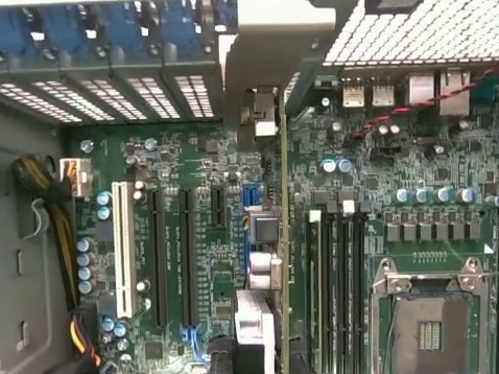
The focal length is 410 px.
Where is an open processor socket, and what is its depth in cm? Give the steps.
Location: (430, 332)
Edge pixels: (371, 326), (488, 326)
Apparent size = 488 - 371 = 117 px
True size ~ 7.6 cm
Distance = focal length * true size / apparent size = 410 * 7.6 / 117 = 26.6 cm
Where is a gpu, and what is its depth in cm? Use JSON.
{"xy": [283, 286], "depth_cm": 12.6}
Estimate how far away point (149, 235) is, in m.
0.267
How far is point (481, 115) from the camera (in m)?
0.258
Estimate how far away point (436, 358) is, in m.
0.265
